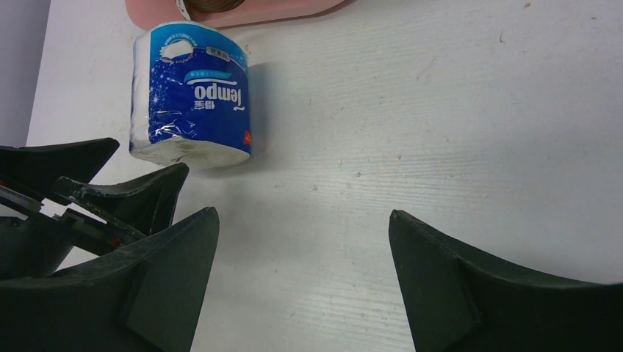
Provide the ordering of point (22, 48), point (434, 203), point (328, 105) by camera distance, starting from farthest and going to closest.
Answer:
1. point (22, 48)
2. point (328, 105)
3. point (434, 203)

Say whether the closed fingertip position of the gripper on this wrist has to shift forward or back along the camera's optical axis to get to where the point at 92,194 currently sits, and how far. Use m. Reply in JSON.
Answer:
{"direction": "forward", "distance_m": 0.048}

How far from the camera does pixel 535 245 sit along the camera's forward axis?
214 millimetres

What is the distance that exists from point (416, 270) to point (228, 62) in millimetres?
256

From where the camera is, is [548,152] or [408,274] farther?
[548,152]

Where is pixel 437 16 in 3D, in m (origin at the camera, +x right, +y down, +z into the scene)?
(0.109, -0.135, 0.267)

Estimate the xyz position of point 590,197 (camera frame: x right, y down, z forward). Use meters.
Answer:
(0.182, 0.014, 0.204)

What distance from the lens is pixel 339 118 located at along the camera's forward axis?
0.298 m

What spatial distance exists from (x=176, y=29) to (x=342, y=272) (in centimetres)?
25.5

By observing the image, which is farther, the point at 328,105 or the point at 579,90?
the point at 328,105

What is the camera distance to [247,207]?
0.332 meters

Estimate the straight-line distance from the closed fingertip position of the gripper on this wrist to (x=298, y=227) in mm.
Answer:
156

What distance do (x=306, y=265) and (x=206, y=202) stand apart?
5.68 inches

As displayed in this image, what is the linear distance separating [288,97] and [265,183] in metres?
0.091

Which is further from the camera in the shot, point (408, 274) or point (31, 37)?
point (31, 37)

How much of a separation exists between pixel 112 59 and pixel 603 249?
2.055 feet

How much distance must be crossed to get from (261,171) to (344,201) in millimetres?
96

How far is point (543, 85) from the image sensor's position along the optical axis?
225 millimetres

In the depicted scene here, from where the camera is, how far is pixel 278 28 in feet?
1.140

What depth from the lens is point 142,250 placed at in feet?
0.301

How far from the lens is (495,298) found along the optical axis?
0.065 meters

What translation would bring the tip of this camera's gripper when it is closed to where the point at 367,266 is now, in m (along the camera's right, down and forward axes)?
(0.052, 0.058, 0.116)

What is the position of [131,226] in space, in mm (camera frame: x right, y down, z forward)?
(-130, 38, 232)

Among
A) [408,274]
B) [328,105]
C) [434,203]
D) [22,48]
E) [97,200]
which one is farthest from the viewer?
[22,48]

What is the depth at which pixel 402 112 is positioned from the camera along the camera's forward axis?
0.887 ft

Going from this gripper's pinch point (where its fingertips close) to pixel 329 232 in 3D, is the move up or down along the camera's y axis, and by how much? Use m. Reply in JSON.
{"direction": "down", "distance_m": 0.033}

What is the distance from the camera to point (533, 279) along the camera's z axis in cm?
6.9
